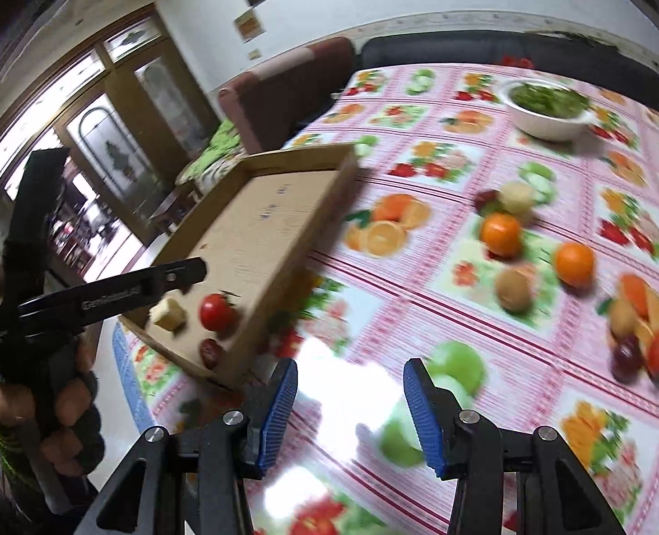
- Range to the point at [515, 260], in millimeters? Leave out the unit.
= 186
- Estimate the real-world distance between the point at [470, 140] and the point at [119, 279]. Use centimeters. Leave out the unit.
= 39.3
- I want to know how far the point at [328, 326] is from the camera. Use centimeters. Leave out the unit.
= 21.1
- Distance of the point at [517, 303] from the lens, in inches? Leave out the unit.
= 5.9
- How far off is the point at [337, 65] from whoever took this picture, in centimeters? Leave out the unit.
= 143.4
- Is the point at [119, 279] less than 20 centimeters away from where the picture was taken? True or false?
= true
